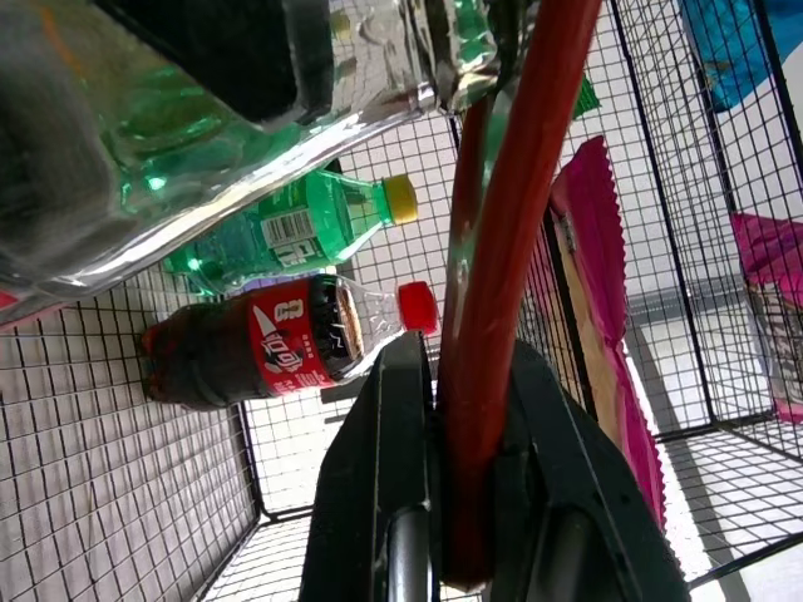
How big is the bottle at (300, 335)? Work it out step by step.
Physical size ≈ 14.8 cm
Endpoints: (154, 371), (434, 303)
Apparent size = √((434 - 154)² + (371 - 303)²) = 288 px
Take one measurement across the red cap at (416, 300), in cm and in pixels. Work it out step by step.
Physical size ≈ 2.5 cm
Endpoints: (412, 282), (423, 331)
Apparent size = √((423 - 412)² + (331 - 282)²) = 50 px
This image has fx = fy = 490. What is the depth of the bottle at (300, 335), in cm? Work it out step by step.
Depth = focal length · physical size / apparent size = 490 · 14.8 / 288 = 25.2 cm
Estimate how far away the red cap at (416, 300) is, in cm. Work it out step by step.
Depth = focal length · physical size / apparent size = 490 · 2.5 / 50 = 24.5 cm
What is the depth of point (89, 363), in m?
0.217
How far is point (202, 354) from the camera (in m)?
0.245
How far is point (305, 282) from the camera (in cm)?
25.0
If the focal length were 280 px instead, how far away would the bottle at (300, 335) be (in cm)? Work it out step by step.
Depth = focal length · physical size / apparent size = 280 · 14.8 / 288 = 14.4 cm
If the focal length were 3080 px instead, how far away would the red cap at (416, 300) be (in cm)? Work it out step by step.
Depth = focal length · physical size / apparent size = 3080 · 2.5 / 50 = 154.0 cm
